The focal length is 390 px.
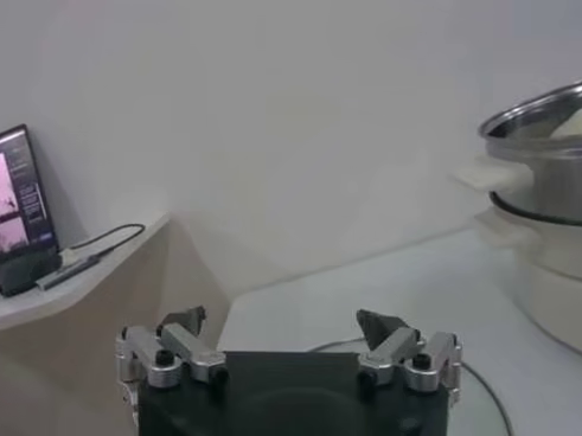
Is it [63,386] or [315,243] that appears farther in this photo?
[63,386]

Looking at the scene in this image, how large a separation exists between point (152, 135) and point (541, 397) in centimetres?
67.0

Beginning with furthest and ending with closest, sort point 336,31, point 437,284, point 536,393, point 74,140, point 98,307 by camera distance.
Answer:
point 98,307 > point 74,140 > point 336,31 > point 437,284 > point 536,393

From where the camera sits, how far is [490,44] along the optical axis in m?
0.639

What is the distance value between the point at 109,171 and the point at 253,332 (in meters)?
0.409

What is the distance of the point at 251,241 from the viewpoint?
0.751 metres

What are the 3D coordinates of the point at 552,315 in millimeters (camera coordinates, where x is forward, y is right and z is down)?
(399, 259, 97)

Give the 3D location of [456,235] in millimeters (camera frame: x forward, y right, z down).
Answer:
(707, 292, 30)

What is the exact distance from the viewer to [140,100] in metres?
0.689

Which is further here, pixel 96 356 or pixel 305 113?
pixel 96 356

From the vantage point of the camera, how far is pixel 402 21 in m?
0.636

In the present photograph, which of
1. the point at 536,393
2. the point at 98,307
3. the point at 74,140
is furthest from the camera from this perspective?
the point at 98,307

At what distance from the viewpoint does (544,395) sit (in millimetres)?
365

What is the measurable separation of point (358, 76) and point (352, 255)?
0.319m

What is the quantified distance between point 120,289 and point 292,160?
17.61 inches

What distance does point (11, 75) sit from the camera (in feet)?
2.255

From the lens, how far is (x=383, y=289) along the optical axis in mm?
624

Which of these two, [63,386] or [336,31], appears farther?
[63,386]

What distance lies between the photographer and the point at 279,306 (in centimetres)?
68.1

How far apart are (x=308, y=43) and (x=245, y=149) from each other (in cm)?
20.8

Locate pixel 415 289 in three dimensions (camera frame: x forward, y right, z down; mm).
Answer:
(592, 184, 107)

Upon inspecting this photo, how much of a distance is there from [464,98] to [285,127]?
0.302 metres

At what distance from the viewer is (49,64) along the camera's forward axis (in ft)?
2.227
